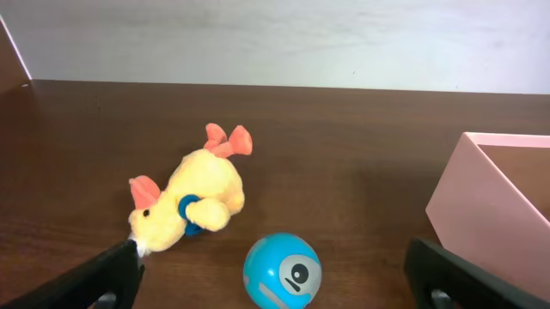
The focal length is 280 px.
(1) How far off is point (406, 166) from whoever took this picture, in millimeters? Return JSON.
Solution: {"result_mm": 377}
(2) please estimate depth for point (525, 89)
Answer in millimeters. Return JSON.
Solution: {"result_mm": 582}
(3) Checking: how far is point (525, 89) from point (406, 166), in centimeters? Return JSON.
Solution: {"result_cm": 43.3}
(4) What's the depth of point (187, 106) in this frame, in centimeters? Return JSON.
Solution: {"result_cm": 51.2}
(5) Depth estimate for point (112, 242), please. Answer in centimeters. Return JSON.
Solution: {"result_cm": 26.8}
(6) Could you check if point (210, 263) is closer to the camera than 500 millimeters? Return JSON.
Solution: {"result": true}
